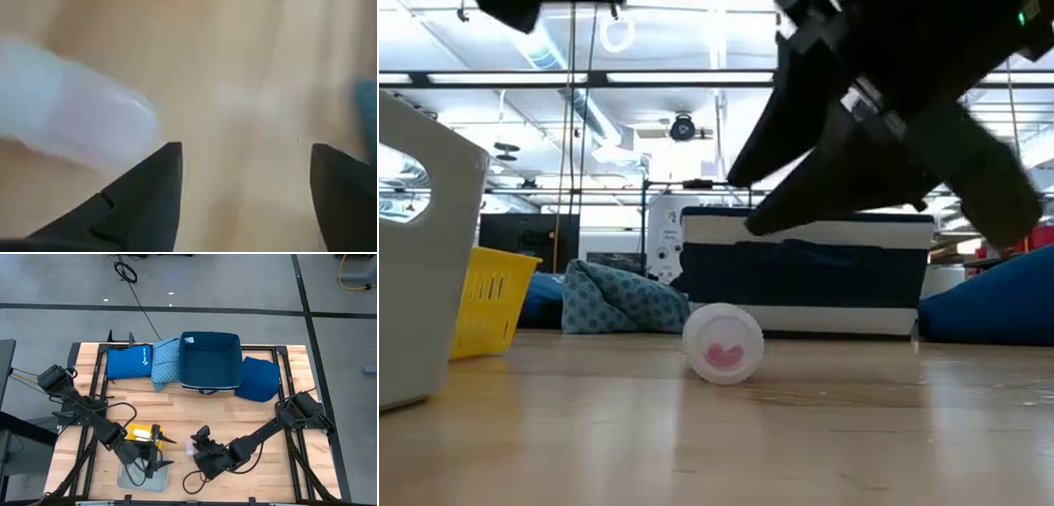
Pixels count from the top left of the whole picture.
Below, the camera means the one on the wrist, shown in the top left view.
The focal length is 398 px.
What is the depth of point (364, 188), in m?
0.08
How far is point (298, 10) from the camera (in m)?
0.31
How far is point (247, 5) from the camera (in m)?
0.26
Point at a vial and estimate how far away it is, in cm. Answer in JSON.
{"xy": [60, 117], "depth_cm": 12.8}
